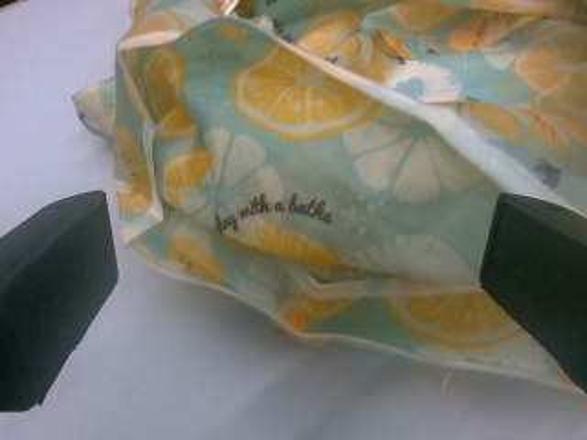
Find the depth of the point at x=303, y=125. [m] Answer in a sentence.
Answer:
The image puts the point at x=303, y=125 at a depth of 0.123 metres.
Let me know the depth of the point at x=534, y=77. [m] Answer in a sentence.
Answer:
From where the picture was taken, the point at x=534, y=77 is about 0.204 metres away.
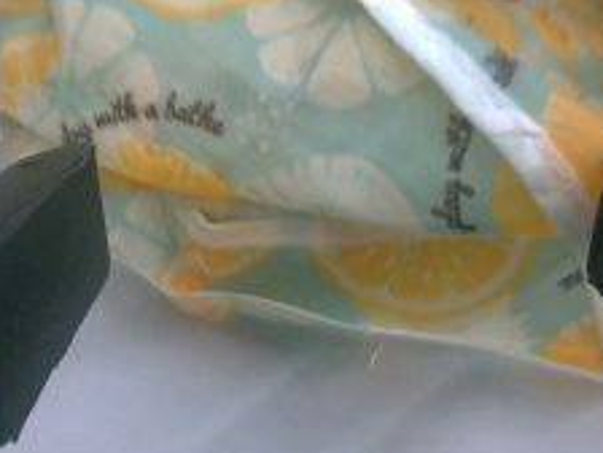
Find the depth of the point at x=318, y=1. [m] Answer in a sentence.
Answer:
The image puts the point at x=318, y=1 at a depth of 0.113 metres.
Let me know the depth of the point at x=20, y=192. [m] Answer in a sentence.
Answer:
From where the picture was taken, the point at x=20, y=192 is about 0.080 metres away.
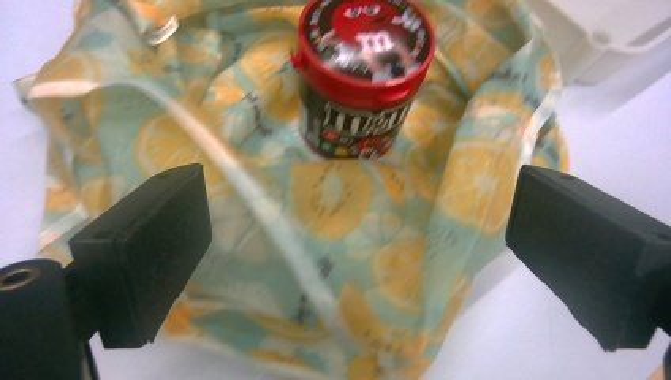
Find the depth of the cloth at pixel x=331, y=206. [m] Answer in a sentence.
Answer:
The image puts the cloth at pixel x=331, y=206 at a depth of 0.172 metres.
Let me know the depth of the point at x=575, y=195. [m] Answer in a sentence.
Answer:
From where the picture was taken, the point at x=575, y=195 is about 0.072 metres away.
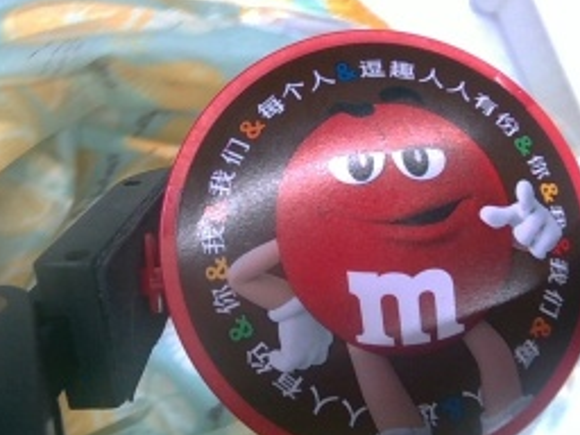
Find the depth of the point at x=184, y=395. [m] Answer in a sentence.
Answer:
The image puts the point at x=184, y=395 at a depth of 0.200 metres.
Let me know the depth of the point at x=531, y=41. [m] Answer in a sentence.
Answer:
From where the picture was taken, the point at x=531, y=41 is about 0.221 metres away.
